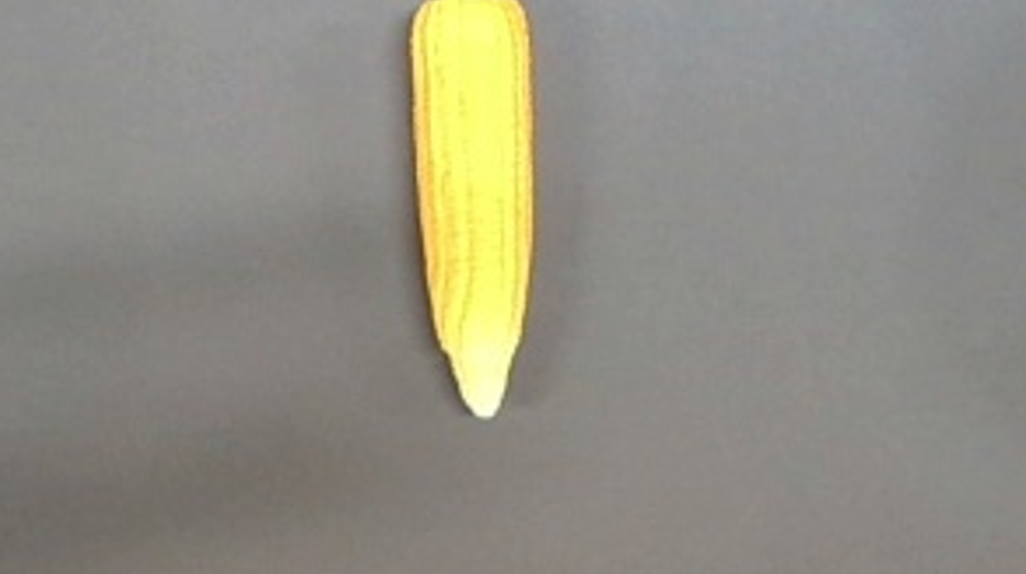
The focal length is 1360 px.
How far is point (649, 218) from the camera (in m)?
0.60
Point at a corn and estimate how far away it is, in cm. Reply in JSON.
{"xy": [477, 169], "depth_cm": 54.4}
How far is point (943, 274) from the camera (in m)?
0.60
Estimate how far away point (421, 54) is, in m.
0.55
